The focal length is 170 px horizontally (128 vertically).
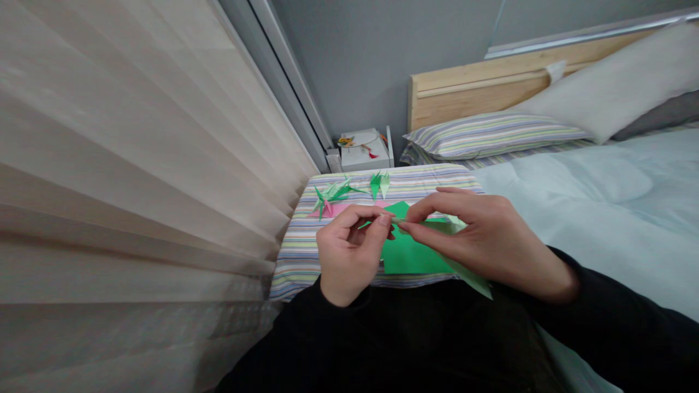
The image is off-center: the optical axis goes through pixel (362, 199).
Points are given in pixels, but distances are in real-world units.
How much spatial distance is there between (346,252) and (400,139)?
4.917 feet

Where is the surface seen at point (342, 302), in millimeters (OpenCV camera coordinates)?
(-19, 129, 163)

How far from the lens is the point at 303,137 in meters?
0.810

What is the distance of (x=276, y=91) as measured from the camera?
627 mm

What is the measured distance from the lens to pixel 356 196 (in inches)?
18.89

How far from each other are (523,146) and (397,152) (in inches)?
33.66

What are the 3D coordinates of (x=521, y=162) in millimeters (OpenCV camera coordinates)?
(587, -177, 641)

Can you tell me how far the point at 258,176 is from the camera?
0.389 meters

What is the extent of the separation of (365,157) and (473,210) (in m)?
0.788

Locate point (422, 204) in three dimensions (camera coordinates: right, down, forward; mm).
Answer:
(55, 7, 158)

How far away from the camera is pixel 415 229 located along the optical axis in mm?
162

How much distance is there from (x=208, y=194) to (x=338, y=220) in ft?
0.895

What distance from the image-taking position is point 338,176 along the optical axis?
58.6cm

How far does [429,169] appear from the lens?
1.781 ft

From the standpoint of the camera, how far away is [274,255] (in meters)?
0.424

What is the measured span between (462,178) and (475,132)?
502 mm

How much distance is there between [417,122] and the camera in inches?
42.23
